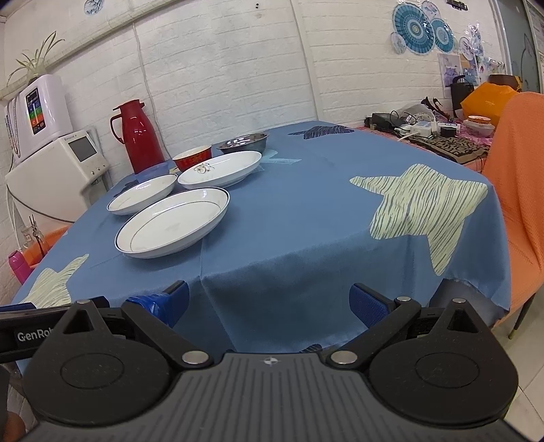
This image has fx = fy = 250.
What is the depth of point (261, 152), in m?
0.640
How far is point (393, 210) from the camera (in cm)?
27.7
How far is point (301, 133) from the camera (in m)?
0.805
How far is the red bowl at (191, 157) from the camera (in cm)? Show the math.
True size ≈ 9.7 cm
Edge pixels: (176, 165), (211, 148)
Apparent size = √((211 − 176)² + (165 − 148)²) = 39 px
Distance = focal length × true size / apparent size = 250 × 9.7 / 39 = 62.2 cm
